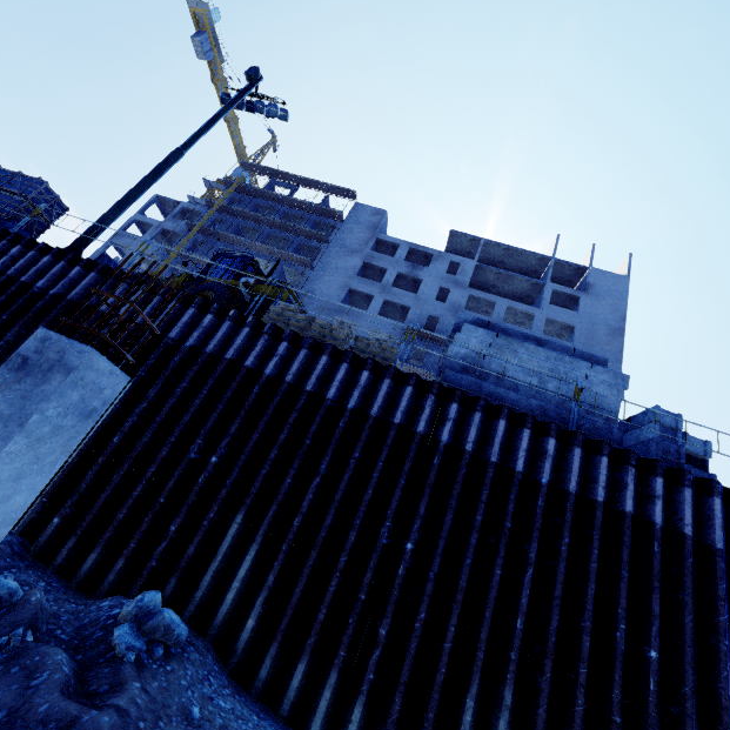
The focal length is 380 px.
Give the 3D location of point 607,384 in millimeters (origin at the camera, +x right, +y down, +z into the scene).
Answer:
(5699, 456, 8802)

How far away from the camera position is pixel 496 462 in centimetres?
730

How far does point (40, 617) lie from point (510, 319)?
42.1 metres

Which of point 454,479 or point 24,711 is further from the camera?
point 454,479

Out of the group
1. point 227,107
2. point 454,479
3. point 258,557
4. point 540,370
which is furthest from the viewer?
point 227,107

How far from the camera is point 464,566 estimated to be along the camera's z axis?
6443 mm

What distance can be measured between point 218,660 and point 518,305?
39057 mm

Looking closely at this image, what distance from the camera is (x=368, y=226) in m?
44.2

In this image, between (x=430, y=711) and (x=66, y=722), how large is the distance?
460 cm

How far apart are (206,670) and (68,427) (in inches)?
162

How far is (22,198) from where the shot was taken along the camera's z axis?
12.4 m

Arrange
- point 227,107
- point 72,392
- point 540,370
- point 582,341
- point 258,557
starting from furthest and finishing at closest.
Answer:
1. point 582,341
2. point 227,107
3. point 540,370
4. point 258,557
5. point 72,392

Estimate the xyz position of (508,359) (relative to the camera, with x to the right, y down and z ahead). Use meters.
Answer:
(3.34, -0.15, 8.71)

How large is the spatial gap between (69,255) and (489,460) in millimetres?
11495

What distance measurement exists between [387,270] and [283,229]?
13213 mm

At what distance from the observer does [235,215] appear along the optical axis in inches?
1758

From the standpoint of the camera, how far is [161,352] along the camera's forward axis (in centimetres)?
849

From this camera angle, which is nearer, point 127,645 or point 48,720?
point 48,720

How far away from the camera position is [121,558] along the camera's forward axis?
653cm

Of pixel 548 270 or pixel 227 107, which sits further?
pixel 548 270

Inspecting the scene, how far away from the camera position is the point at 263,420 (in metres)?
7.71

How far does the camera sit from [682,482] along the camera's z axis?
710 centimetres

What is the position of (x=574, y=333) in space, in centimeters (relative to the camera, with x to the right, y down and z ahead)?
(2078, -320, 3710)
